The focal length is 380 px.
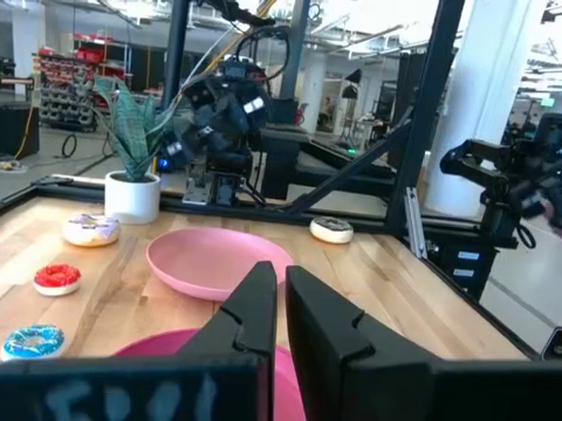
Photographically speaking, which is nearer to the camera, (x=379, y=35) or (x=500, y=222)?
(x=500, y=222)

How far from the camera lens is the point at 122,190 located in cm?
57.6

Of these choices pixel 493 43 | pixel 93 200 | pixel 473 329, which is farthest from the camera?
pixel 493 43

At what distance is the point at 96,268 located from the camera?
1.455 ft

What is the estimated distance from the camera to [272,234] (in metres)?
0.664

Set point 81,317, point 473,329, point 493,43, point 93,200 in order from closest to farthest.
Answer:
1. point 81,317
2. point 473,329
3. point 93,200
4. point 493,43

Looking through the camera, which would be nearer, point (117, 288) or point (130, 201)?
point (117, 288)

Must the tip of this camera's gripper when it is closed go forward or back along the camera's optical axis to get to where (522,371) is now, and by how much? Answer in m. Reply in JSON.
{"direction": "back", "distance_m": 0.072}

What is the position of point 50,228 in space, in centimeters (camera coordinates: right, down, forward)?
(-33.1, 2.6, 51.8)

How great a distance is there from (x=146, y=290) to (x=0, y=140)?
3628mm

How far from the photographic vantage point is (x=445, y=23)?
66.4 cm

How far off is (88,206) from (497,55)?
236.3cm

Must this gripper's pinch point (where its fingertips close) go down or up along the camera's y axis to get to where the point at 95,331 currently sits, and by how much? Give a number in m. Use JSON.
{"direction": "down", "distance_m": 0.091}

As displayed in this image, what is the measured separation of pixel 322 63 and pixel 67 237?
12.353 ft

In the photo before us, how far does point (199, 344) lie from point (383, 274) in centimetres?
55.1

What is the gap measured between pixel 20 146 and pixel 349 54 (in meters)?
3.276

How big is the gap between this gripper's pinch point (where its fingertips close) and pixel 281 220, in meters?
0.622

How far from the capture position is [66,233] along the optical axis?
1.588 ft

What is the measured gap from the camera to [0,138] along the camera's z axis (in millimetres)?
3121

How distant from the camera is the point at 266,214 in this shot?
725 millimetres

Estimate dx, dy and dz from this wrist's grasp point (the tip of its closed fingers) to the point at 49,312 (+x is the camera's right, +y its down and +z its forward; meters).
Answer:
(-0.227, 0.079, 0.240)

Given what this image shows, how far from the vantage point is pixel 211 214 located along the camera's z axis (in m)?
0.700

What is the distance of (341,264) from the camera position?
0.588 metres

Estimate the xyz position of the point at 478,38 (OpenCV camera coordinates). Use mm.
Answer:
(1096, -965, 2215)

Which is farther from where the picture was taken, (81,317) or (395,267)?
(395,267)

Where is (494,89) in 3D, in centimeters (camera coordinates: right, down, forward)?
(121.2, -69.1, 226.5)

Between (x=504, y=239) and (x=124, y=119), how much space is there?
2.420 ft
